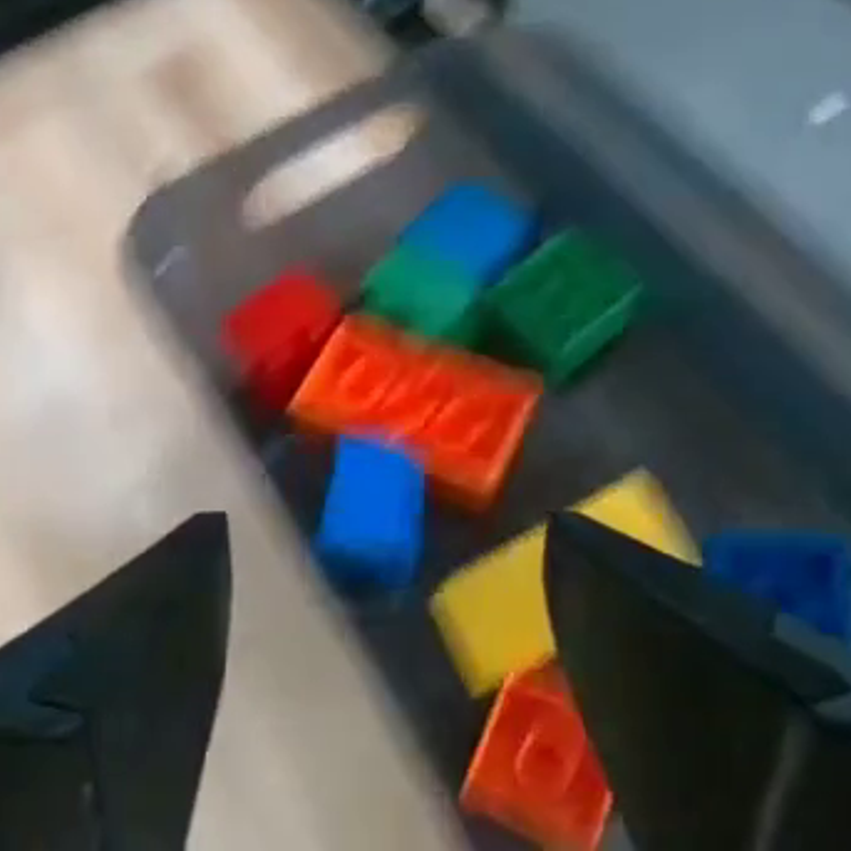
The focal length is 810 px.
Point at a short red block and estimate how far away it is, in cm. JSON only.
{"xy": [281, 326], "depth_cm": 24.7}
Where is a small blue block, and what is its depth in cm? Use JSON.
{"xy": [368, 537], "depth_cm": 20.2}
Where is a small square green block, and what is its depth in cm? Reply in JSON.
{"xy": [561, 303], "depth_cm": 25.3}
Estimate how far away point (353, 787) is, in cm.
22.0
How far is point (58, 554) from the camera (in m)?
0.265
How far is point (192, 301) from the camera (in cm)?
23.4
